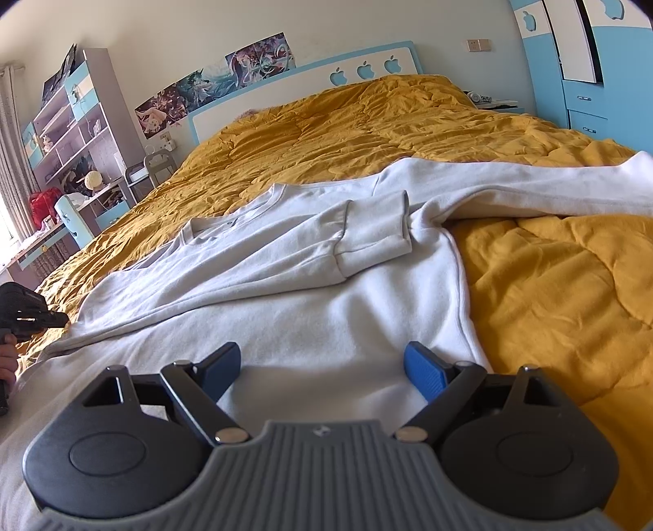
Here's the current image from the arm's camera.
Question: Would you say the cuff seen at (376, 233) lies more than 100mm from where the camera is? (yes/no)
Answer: Yes.

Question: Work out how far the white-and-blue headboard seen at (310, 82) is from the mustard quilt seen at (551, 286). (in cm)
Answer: 188.2cm.

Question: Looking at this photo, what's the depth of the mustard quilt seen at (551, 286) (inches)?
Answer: 4.7in.

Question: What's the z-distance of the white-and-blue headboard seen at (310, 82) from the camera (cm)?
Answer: 158.7cm.

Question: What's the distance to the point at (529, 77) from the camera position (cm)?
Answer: 138.8cm.

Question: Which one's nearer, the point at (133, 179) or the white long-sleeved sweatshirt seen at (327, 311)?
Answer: The white long-sleeved sweatshirt seen at (327, 311).

